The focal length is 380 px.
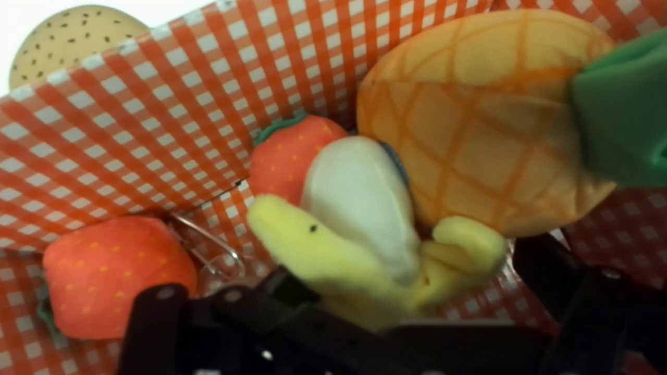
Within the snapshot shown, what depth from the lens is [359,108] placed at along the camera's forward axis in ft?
0.474

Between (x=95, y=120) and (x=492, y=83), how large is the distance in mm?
124

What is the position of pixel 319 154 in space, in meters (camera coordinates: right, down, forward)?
(-0.006, -0.013, 0.142)

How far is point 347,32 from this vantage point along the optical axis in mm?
141

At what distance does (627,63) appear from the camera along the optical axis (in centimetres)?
8.5

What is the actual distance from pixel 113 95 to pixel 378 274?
0.329ft

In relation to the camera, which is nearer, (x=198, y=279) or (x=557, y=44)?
(x=557, y=44)

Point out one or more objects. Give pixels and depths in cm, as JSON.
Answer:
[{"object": "basket", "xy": [172, 114], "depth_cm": 13.8}]

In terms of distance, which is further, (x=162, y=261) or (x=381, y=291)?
(x=162, y=261)

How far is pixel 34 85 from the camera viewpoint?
0.360 ft

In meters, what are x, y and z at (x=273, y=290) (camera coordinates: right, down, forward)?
(-0.018, 0.030, 0.112)

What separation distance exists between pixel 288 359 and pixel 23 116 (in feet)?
0.346

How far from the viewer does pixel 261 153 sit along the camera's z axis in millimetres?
156

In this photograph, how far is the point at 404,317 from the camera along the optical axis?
0.119 meters

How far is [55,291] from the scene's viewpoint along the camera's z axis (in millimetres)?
149

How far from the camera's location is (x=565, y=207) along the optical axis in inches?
4.25

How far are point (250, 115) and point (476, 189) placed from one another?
0.092 m

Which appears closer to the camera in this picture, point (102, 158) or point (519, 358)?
point (519, 358)
